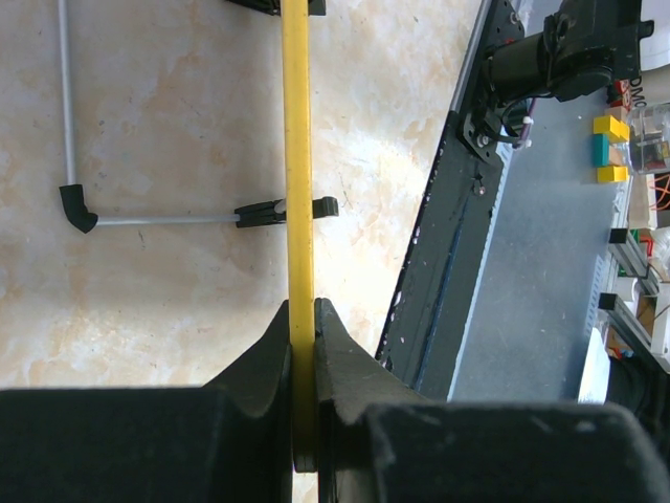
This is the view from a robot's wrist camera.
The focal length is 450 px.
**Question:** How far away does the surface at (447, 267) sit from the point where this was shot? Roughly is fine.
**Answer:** 0.47 m

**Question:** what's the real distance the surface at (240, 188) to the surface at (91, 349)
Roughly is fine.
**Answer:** 0.13 m

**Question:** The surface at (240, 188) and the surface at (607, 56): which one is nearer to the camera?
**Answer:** the surface at (240, 188)

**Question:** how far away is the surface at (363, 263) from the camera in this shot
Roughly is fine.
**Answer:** 0.39 m

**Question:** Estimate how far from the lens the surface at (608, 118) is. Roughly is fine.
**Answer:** 0.77 m

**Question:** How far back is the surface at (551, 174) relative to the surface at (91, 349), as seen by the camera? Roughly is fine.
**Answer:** 0.42 m

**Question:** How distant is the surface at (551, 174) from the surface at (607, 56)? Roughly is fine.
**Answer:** 0.27 m

